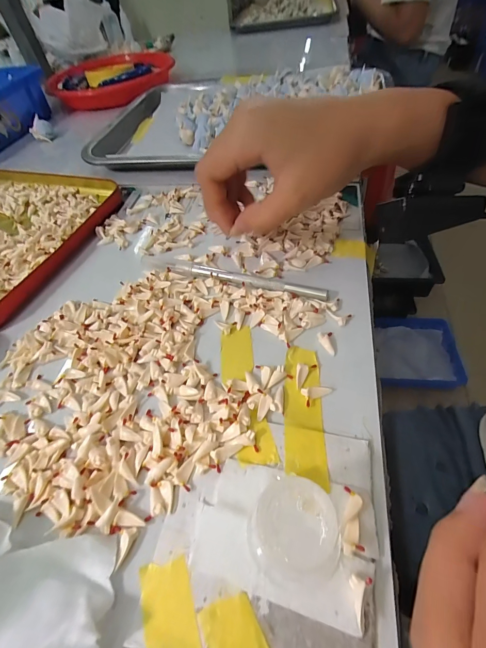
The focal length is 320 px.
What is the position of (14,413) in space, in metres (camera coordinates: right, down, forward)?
(-0.135, 0.053, 0.189)

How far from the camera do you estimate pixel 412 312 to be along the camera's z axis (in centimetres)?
104.4

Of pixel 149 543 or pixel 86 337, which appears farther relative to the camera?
pixel 86 337

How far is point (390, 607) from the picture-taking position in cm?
12.3

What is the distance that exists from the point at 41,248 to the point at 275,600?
0.296m

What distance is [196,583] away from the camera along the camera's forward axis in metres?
0.130

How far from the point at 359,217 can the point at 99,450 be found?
25.7 cm

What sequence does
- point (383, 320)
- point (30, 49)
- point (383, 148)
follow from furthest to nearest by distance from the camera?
point (383, 320) → point (30, 49) → point (383, 148)

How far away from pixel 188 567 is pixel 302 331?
5.31 inches

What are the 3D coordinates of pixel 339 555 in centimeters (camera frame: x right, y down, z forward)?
(3.9, 9.4, 12.9)

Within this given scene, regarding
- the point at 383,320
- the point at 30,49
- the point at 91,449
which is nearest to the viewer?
the point at 91,449

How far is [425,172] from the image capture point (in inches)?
8.42

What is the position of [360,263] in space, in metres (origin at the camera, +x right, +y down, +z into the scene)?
(0.089, -0.045, 0.240)

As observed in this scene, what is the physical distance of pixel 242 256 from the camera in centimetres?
25.8

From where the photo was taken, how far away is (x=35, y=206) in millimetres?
338

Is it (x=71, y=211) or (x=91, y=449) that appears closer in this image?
(x=91, y=449)

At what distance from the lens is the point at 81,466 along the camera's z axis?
161 millimetres

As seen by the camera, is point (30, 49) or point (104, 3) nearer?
point (30, 49)

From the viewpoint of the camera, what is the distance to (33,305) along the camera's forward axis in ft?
0.834

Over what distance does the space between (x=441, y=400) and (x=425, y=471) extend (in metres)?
0.747

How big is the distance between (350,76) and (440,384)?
32.82 inches

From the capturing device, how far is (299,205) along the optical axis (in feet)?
0.638

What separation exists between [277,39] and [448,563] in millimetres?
996
